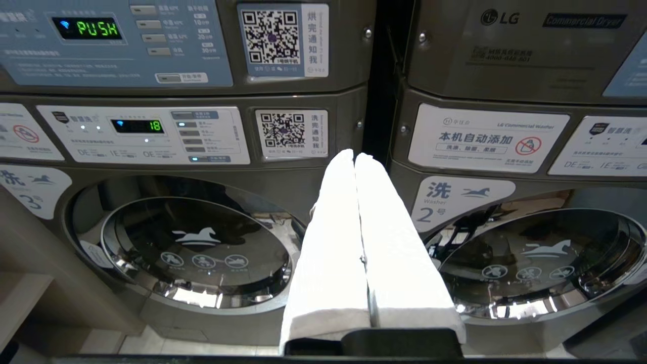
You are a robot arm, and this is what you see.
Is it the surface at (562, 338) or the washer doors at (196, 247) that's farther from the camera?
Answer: The farther one is the surface at (562, 338).
